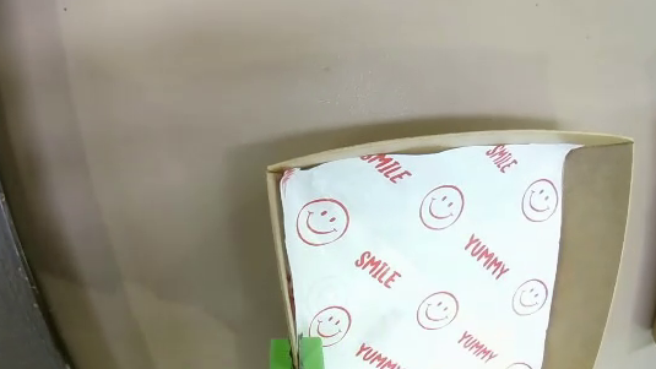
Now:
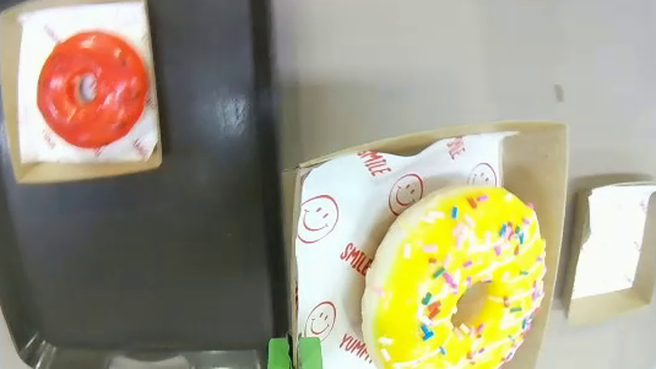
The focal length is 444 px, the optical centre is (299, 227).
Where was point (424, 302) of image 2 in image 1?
moved
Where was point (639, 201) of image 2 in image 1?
out of view
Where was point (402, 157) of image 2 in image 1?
moved
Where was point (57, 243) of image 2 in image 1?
out of view
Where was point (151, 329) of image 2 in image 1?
out of view
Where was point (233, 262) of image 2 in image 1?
[13, 368]
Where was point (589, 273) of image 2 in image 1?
out of view
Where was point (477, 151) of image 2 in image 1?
moved
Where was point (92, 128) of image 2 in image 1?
out of view
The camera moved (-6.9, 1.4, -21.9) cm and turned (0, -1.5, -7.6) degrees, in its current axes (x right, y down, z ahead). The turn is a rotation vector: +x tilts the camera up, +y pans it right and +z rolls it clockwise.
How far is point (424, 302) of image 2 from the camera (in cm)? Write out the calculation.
In image 1: it moved, so can't triangulate
Estimated depth ≈ 14.8 cm
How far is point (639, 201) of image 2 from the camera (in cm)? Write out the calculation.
In image 1: out of view, so can't triangulate
Estimated depth ≈ 37.8 cm
